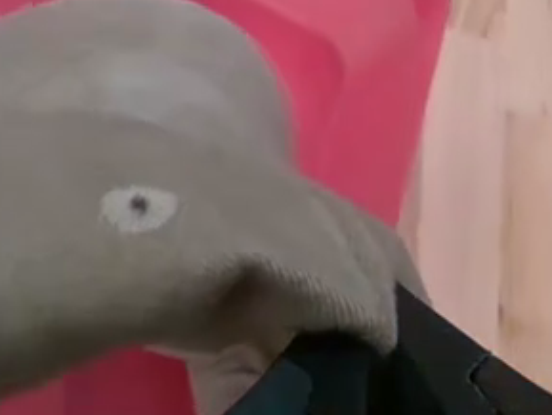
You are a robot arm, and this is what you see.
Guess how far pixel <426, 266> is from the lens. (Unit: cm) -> Its depth is about 28.0 centimeters.
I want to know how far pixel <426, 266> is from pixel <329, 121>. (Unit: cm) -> That's roughly 8.0 centimeters.
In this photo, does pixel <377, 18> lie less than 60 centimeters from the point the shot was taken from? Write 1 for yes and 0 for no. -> 1
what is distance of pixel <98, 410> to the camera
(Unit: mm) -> That's 224 millimeters.
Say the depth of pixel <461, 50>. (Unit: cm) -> Close to 30.5 centimeters.
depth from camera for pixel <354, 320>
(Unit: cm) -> 8.1 centimeters or so.
